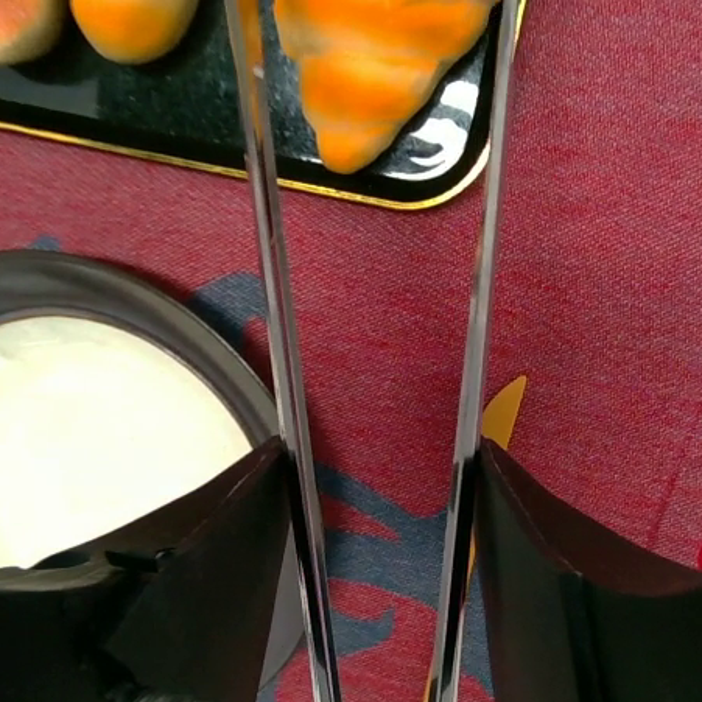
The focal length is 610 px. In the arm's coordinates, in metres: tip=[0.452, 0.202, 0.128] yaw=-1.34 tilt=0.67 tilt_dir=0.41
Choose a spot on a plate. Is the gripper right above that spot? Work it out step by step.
Plate: pixel (167, 109)
Where the gripper would land: (427, 368)
Offset right in the image ≈ -0.100 m
Offset up in the image ≈ 0.099 m
Image right, in the arm's axes = (cos(yaw), sin(yaw)) = (cos(-1.34), sin(-1.34)) = (0.229, -0.973)
Image up, in the arm's axes = (-sin(yaw), cos(yaw)) = (0.973, 0.229)
Move = offset right × image right + offset up × image up = -0.100 × (0.229, -0.973) + 0.099 × (0.973, 0.229) = (0.073, 0.120) m
New position = tip + move = (0.452, 0.202) + (0.073, 0.120) = (0.525, 0.322) m
Distance to move = √(0.073² + 0.120²) = 0.140 m
Lined up (within 0.02 m)? 0.140 ≥ 0.02, so no
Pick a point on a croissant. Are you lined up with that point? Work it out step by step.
Croissant: pixel (371, 58)
Where the gripper would land: (427, 368)
Offset right in the image ≈ -0.015 m
Offset up in the image ≈ 0.106 m
Image right, in the arm's axes = (cos(yaw), sin(yaw)) = (cos(-1.34), sin(-1.34)) = (0.229, -0.973)
Image up, in the arm's axes = (-sin(yaw), cos(yaw)) = (0.973, 0.229)
Move = offset right × image right + offset up × image up = -0.015 × (0.229, -0.973) + 0.106 × (0.973, 0.229) = (0.100, 0.039) m
New position = tip + move = (0.452, 0.202) + (0.100, 0.039) = (0.552, 0.241) m
Distance to move = √(0.100² + 0.039²) = 0.107 m
Lined up (within 0.02 m)? 0.107 ≥ 0.02, so no
